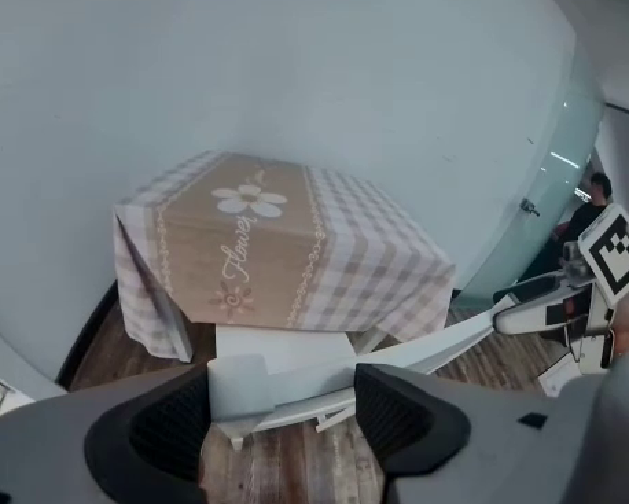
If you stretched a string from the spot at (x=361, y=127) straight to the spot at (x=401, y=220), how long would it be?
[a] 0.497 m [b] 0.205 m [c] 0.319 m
[a]
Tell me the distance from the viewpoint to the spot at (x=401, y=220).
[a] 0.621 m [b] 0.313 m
[a]
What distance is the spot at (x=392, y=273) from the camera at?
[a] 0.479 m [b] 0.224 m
[a]
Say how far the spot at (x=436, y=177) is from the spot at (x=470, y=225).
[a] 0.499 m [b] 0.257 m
[a]
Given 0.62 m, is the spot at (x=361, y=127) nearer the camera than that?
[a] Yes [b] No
[b]
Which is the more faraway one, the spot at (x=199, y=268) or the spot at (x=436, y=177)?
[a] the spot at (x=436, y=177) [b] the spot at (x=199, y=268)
[a]
